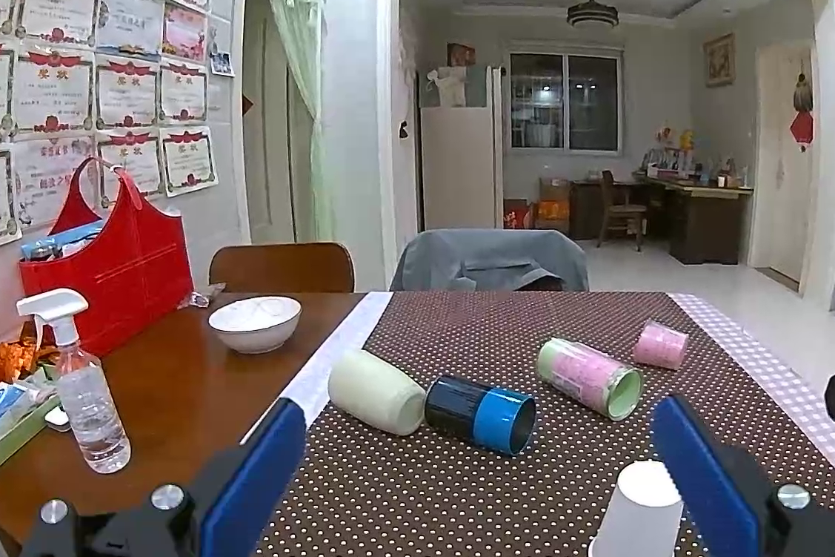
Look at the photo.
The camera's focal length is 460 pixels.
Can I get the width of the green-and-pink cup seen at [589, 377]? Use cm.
roughly 6.6 centimetres
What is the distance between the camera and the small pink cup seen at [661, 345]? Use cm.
roughly 60.7 centimetres
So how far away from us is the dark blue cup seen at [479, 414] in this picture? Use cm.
roughly 44.9 centimetres
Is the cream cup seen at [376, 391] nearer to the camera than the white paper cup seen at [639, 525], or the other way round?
the white paper cup
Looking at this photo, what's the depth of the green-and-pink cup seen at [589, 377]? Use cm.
roughly 51.6 centimetres
